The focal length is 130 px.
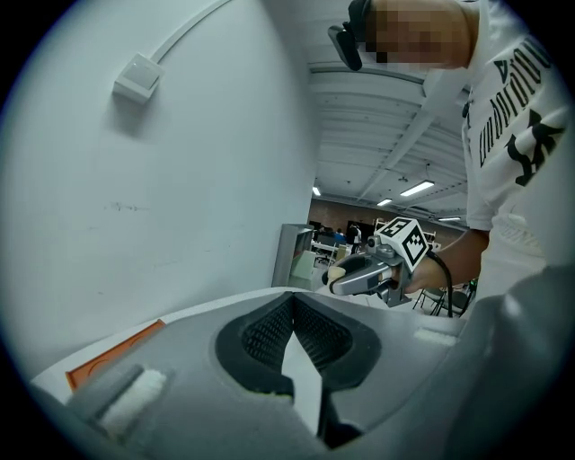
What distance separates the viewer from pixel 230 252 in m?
0.583

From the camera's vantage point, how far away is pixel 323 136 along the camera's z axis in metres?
2.158

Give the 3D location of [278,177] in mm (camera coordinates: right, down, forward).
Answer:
(-68, -350, 896)

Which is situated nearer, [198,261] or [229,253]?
[198,261]

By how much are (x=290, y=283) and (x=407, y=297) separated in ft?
4.409

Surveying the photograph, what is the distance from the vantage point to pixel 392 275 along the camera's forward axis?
19.7cm

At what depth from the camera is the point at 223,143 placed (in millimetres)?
414

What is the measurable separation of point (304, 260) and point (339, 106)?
207.8cm

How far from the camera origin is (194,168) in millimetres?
342

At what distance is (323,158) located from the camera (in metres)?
3.042

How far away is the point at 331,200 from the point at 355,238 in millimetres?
1746

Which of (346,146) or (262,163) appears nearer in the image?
(262,163)

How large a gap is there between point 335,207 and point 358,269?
211.97 inches

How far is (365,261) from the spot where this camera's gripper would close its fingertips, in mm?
203

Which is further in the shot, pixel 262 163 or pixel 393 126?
pixel 393 126

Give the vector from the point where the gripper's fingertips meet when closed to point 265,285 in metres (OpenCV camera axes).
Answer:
(-0.194, 0.401, 0.918)

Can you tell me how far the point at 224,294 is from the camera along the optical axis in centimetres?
57.5

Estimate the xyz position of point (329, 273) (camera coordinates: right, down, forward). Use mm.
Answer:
(72, 81, 230)

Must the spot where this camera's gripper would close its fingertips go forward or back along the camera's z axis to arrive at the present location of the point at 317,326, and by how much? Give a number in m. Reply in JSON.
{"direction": "back", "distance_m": 0.034}

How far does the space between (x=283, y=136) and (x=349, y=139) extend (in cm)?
192.5

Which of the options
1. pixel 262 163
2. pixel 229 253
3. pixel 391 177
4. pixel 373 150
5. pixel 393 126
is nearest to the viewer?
pixel 229 253

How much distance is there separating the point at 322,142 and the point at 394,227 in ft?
9.151

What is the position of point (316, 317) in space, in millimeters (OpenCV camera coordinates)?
(18, 58, 79)

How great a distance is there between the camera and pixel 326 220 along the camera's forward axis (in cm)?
522.1

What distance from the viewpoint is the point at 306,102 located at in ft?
3.485

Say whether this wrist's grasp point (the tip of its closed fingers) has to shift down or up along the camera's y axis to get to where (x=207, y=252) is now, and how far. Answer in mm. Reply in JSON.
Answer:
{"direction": "down", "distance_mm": 34}

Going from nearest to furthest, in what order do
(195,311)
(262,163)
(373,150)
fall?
(195,311), (262,163), (373,150)
